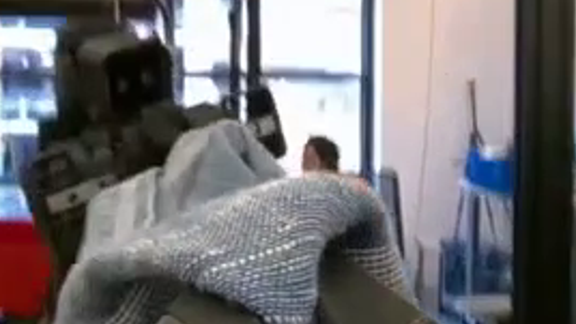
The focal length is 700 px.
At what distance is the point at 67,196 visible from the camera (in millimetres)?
373

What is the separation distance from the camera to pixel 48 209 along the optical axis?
369mm

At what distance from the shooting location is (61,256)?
14.59 inches

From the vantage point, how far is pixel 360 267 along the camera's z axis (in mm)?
91

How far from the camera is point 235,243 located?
0.085 m

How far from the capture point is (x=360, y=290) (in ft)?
0.272
